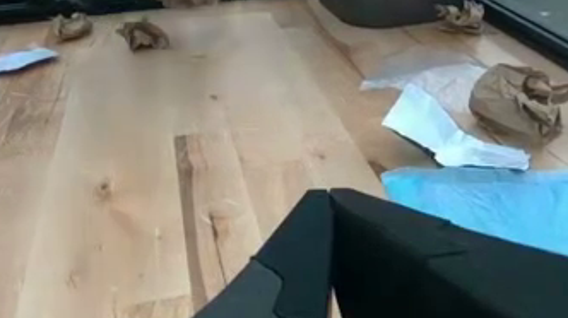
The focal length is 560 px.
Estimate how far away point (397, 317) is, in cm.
6.1
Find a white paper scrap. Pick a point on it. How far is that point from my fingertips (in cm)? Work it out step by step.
Where the fingertips would meet: pixel (327, 210), depth: about 10.9 cm
White paper scrap: pixel (418, 118), depth: about 41.7 cm
Forward = object depth - fingertip depth = 41.7 - 10.9 = 30.8 cm
Right of the fingertips: about 9.8 cm
Down from the fingertips: about -1.6 cm
Distance = sqrt(forward^2 + right^2 + down^2) = sqrt(30.8^2 + 9.8^2 + (-1.6)^2) = 32.4 cm
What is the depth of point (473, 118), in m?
0.443
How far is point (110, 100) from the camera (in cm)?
49.7
